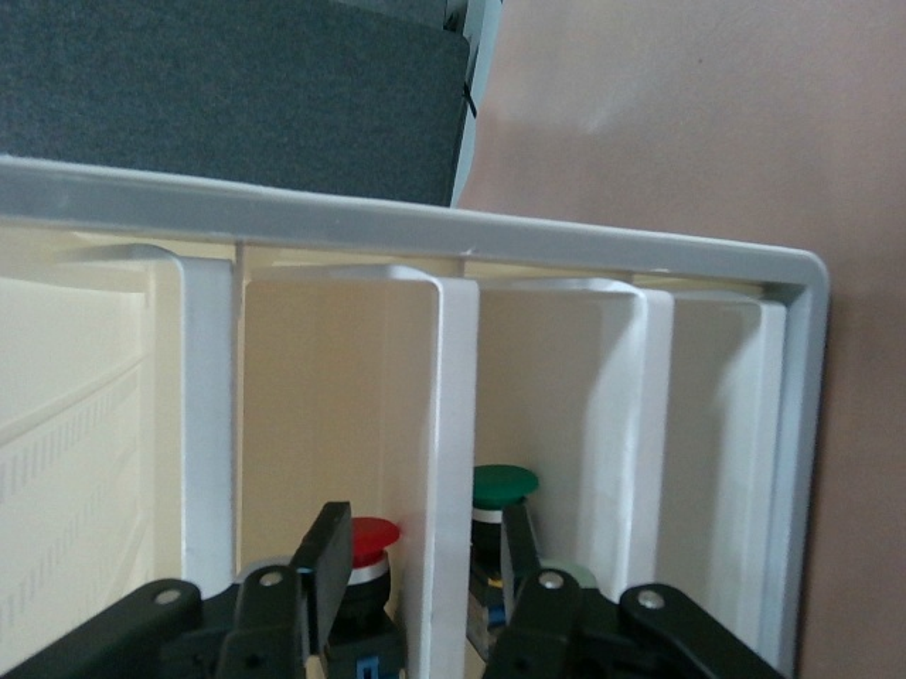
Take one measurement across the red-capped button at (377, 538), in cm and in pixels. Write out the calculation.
Real size: about 1.5 cm
Endpoints: (377, 518), (377, 562)
Size in pixels = 562 - 518 = 44 px
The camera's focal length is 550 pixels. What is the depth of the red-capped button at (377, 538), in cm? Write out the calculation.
Distance from the camera = focal length * real size / size in pixels = 550 * 1.5 / 44 = 18.8 cm
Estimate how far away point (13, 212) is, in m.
0.12
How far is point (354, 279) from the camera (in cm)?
16.0
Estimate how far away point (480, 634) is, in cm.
23.7
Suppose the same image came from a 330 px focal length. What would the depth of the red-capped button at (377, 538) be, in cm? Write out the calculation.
Distance from the camera = focal length * real size / size in pixels = 330 * 1.5 / 44 = 11.2 cm
